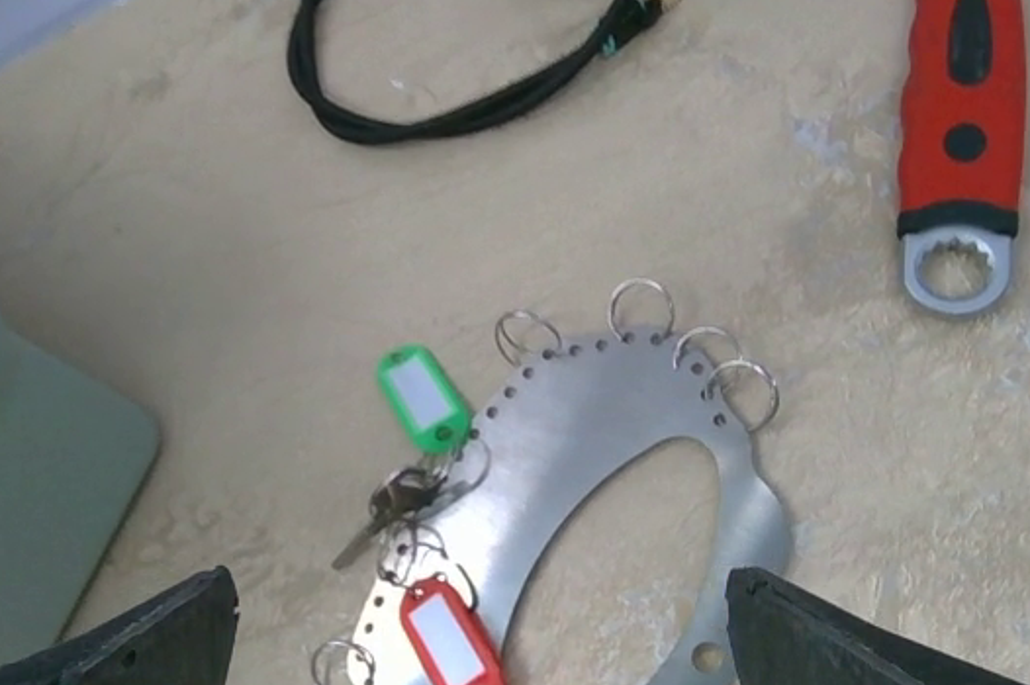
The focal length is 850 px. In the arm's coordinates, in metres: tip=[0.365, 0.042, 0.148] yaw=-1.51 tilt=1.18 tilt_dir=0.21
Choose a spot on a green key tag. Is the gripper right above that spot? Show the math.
Green key tag: pixel (421, 394)
Spot straight below the gripper: (625, 640)
Offset right in the picture ≈ -0.068 m
Offset up in the picture ≈ 0.087 m
Picture right, in the arm's axes = (cos(yaw), sin(yaw)) = (cos(-1.51), sin(-1.51)) = (0.061, -0.998)
Picture up, in the arm's axes = (-sin(yaw), cos(yaw)) = (0.998, 0.061)
Move = offset right * picture right + offset up * picture up = -0.068 * (0.061, -0.998) + 0.087 * (0.998, 0.061) = (0.083, 0.073) m
Target = tip + move = (0.365, 0.042) + (0.083, 0.073) = (0.448, 0.115) m
Distance to move = sqrt(0.083^2 + 0.073^2) = 0.111 m
Lined up (within 0.02 m)? 0.111 >= 0.02, so no
